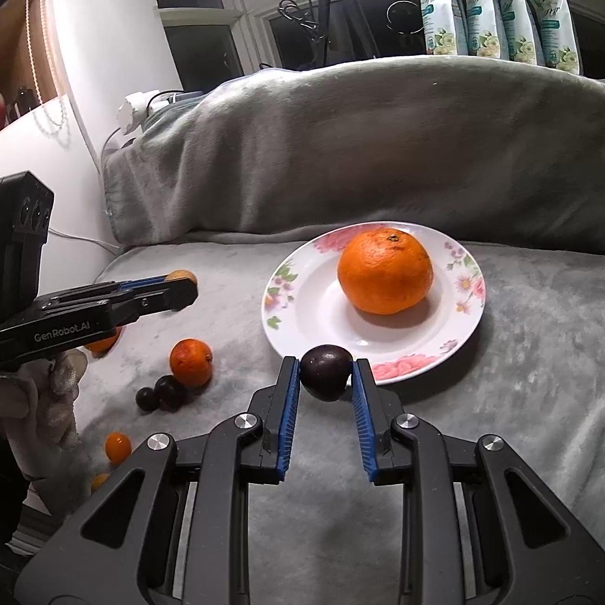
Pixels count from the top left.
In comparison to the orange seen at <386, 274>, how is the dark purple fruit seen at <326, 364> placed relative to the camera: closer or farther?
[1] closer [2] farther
1
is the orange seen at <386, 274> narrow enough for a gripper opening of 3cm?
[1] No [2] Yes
1
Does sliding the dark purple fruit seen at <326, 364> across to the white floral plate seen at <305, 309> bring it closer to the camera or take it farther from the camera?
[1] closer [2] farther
2
